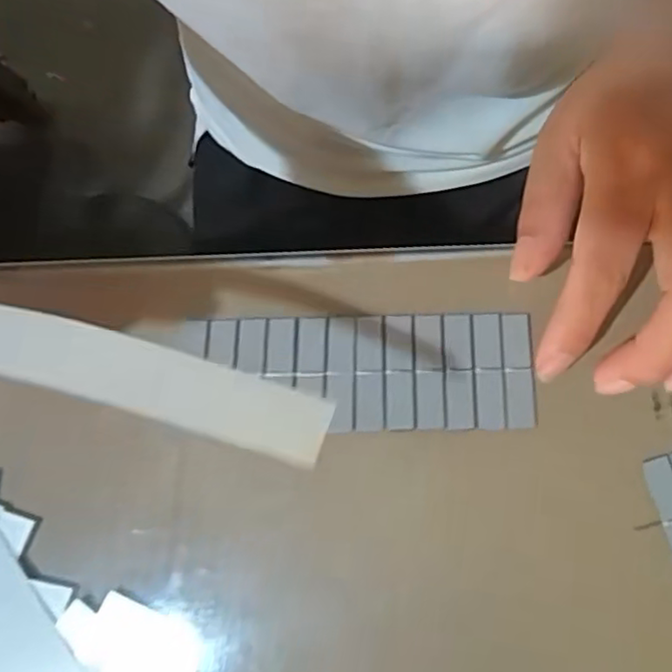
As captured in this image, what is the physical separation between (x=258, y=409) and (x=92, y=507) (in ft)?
0.337

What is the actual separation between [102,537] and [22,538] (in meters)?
0.027

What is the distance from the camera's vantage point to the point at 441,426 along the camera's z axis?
0.743ft

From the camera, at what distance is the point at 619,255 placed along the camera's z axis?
188 mm

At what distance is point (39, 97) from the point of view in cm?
119.4

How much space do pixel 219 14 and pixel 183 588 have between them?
0.678ft

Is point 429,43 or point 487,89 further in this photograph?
point 487,89

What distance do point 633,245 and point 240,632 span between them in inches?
7.04

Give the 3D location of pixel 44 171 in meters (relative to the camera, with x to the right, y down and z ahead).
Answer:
(-0.497, -0.309, 1.229)

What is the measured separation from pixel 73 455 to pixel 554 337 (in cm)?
17.4

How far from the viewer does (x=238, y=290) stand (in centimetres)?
25.1

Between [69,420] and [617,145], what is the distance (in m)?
0.216

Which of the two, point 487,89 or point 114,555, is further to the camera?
point 487,89

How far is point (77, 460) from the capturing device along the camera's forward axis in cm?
26.0

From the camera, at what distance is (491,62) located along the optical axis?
0.280 meters

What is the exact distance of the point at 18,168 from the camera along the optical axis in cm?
119.3

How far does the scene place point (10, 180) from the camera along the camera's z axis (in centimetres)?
118.3

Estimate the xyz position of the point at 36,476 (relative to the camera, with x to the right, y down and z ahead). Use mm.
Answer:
(-98, 43, 261)

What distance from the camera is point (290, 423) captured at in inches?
7.03

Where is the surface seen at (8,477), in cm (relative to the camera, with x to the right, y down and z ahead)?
(-10.7, 4.3, 26.3)
